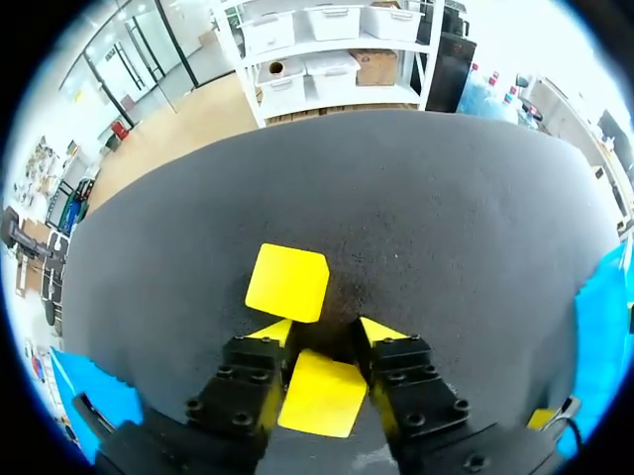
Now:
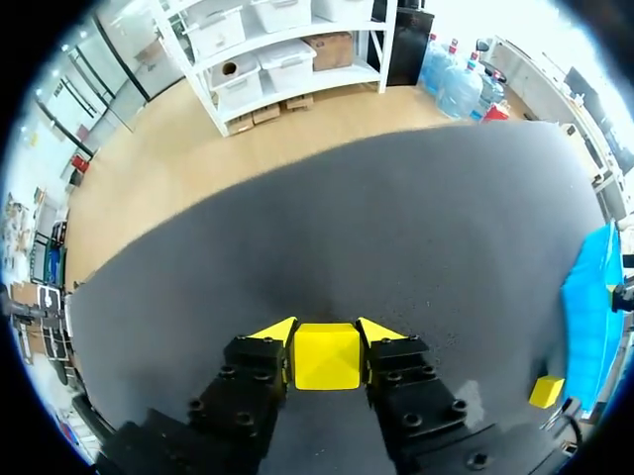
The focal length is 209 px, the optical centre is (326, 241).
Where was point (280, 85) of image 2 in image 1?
[323, 93]
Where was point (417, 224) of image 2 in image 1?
[401, 178]
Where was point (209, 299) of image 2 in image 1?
[187, 218]
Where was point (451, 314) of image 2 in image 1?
[431, 280]
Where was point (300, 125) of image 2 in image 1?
hidden
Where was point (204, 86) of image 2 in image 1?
[251, 81]
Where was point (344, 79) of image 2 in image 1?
[385, 97]
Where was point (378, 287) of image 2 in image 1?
[344, 227]
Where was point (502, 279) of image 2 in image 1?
[503, 261]
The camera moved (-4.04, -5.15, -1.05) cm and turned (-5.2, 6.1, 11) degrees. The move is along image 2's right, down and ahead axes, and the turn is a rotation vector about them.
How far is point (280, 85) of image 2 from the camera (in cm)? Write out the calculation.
Match in image 1: (323, 93)
Lens distortion: too large to triangulate
Depth ≈ 93.6 cm
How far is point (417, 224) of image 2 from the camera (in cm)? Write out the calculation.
Match in image 1: (401, 178)
Lens distortion: too large to triangulate
Depth ≈ 14.5 cm
